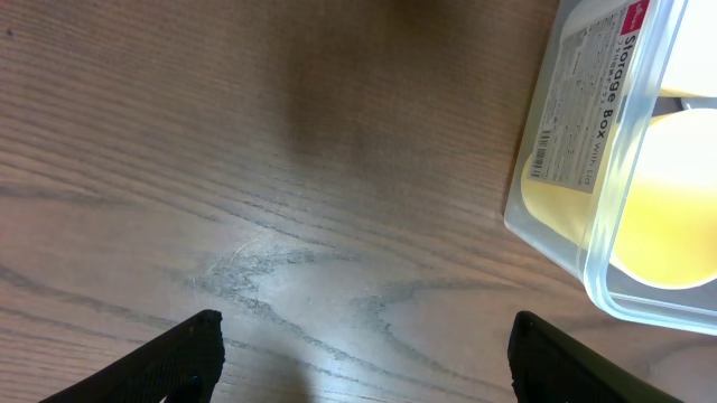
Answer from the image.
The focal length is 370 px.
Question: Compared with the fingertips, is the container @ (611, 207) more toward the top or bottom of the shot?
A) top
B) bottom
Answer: A) top

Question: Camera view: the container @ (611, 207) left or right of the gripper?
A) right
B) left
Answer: A) right

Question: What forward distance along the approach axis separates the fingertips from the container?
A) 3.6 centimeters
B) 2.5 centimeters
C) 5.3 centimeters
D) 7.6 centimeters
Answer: C) 5.3 centimeters

